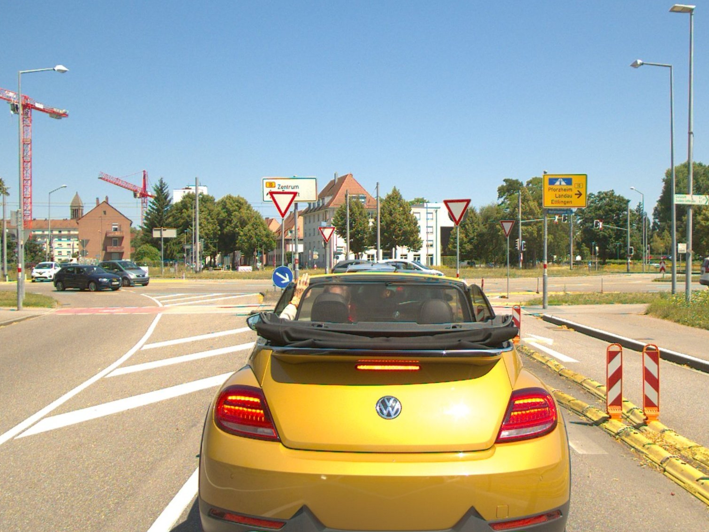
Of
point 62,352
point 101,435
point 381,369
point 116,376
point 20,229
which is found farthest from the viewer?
point 20,229

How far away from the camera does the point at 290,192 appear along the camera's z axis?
21385 mm

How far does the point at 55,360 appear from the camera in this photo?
1300 centimetres

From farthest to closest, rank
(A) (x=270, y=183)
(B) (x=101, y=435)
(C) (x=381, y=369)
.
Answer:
(A) (x=270, y=183)
(B) (x=101, y=435)
(C) (x=381, y=369)

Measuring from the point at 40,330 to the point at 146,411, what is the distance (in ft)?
41.3

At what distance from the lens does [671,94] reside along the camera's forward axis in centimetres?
3225

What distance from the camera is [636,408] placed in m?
7.76

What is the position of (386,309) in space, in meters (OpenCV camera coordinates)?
(0.19, 0.25, 4.61)

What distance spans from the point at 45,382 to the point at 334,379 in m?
8.25

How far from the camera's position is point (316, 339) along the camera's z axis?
12.0ft

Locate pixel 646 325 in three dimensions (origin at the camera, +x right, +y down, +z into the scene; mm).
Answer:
(6657, 1304, 16991)

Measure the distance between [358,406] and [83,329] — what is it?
17611 millimetres

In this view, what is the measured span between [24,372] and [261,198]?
14033 mm

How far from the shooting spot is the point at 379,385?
3.39 meters

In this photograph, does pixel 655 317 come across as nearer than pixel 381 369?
No

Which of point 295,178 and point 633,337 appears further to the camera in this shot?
point 295,178

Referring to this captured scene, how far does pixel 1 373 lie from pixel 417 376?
9.97 metres

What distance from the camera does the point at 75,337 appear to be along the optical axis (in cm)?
1739

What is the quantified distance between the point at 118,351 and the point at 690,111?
15.9 m

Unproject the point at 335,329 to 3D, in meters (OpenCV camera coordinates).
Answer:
(-0.09, 0.30, 3.75)

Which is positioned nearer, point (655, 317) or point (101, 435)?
point (101, 435)

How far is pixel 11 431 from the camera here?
7249 mm

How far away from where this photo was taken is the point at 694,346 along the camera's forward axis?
13.0 metres
